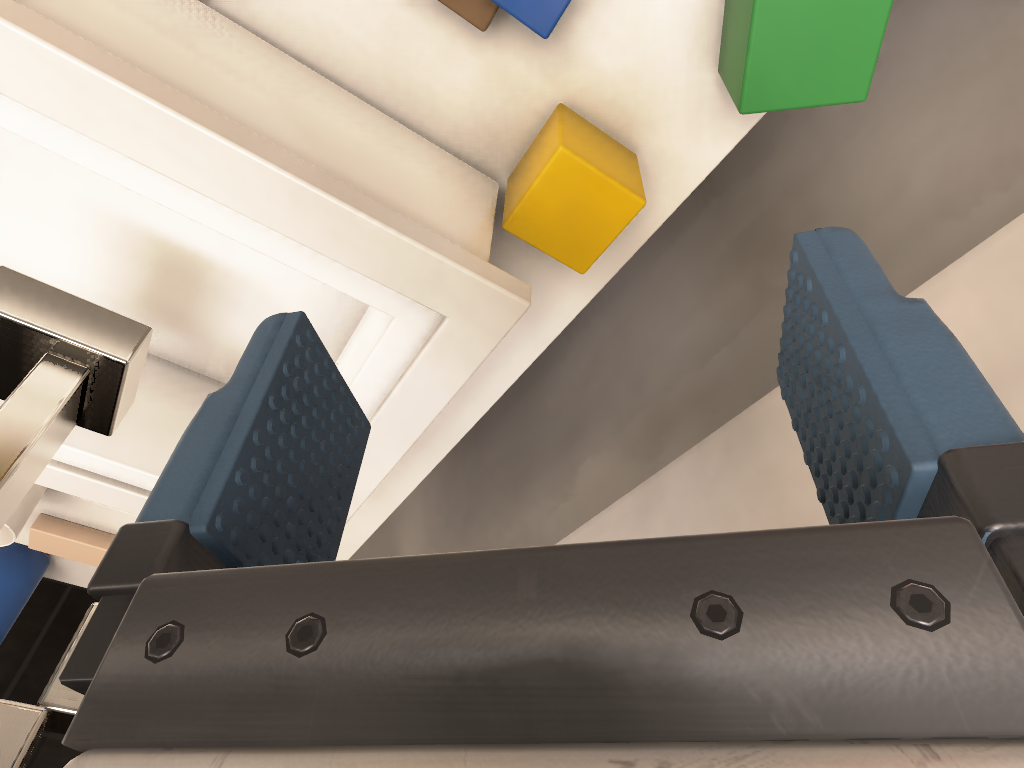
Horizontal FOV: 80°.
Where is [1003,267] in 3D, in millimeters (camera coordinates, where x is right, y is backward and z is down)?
(229, -286, -54)

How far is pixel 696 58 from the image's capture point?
0.31 meters

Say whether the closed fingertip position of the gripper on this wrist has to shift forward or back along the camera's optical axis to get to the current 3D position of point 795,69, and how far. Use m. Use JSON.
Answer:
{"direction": "forward", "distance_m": 0.133}

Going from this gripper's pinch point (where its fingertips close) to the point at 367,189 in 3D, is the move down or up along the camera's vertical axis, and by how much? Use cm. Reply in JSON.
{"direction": "up", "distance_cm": 8.2}

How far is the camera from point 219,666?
67mm

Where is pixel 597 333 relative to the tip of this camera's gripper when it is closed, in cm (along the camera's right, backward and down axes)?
(12.1, -79.3, -6.8)

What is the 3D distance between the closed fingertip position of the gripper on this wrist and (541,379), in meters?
0.91

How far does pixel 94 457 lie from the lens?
1.317ft

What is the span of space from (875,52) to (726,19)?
0.230ft

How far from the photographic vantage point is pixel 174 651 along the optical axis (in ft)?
0.23

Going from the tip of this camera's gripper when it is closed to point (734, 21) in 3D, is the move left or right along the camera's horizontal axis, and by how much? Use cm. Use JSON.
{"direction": "right", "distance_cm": 9.3}

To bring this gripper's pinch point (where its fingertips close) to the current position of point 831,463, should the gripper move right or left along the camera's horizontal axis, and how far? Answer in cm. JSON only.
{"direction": "right", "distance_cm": 4.6}

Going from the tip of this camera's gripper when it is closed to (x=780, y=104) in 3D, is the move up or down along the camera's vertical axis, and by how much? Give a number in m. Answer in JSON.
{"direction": "up", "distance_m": 0.117}

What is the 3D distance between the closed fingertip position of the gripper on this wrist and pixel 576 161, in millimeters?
197

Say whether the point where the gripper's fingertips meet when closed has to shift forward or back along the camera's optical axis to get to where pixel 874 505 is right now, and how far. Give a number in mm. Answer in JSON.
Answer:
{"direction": "back", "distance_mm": 46}

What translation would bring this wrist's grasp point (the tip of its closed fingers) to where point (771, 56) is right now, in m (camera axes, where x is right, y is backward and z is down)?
(0.103, -0.130, -0.131)

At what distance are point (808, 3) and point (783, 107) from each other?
0.04m

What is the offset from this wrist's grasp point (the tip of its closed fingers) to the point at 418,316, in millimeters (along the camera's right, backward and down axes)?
(-54, -171, -25)

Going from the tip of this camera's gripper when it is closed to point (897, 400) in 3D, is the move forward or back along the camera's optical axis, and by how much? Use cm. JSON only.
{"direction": "back", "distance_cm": 5.1}

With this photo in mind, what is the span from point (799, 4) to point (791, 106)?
41mm
